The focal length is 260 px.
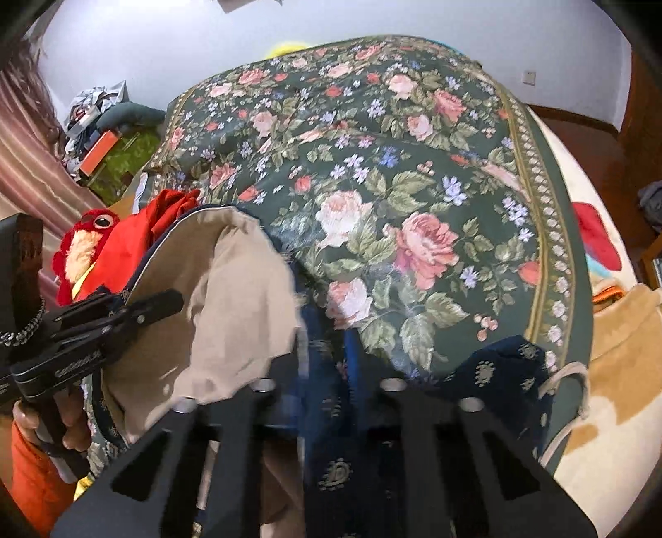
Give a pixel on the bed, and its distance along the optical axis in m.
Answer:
(414, 186), 0.189 m

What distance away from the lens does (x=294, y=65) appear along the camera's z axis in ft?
1.372

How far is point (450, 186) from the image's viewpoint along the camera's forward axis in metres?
0.182

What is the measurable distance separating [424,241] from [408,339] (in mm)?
69

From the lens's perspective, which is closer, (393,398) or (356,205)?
(393,398)

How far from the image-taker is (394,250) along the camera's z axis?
0.173 meters

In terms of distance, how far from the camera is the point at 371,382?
83 millimetres

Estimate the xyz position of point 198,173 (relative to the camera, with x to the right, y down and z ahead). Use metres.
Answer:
(-0.237, -0.190, 0.420)

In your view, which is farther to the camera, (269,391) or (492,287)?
(492,287)

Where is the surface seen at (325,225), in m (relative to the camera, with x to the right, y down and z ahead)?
(0.002, -0.038, 0.198)

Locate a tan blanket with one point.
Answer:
[621, 352]

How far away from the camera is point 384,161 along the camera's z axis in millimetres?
202

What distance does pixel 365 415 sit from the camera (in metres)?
0.070

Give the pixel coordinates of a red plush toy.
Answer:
[87, 244]

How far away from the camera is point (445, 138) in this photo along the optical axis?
26.6 cm

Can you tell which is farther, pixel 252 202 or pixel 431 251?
pixel 252 202

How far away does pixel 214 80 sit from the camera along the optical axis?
433mm

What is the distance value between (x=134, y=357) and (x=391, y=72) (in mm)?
447

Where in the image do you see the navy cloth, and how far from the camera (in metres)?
[339,468], 0.067 metres

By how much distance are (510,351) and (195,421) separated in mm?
130

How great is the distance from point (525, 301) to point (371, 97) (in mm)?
305
